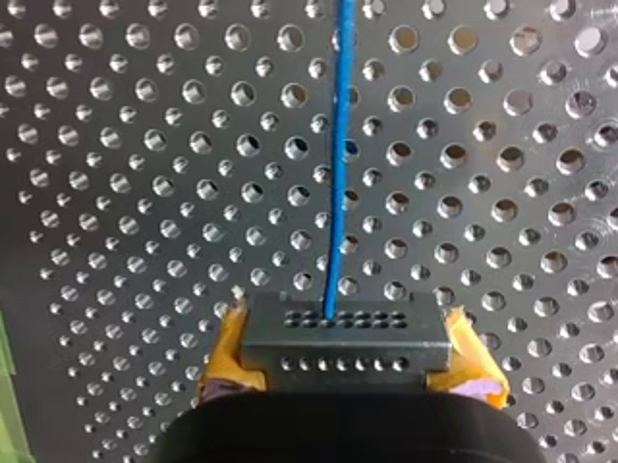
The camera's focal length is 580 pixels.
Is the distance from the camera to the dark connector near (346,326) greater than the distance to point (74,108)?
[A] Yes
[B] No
[B] No

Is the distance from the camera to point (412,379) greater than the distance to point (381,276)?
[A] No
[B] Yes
[A] No

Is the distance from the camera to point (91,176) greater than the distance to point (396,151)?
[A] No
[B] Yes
[B] Yes

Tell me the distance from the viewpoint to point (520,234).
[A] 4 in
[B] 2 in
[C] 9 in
[C] 9 in

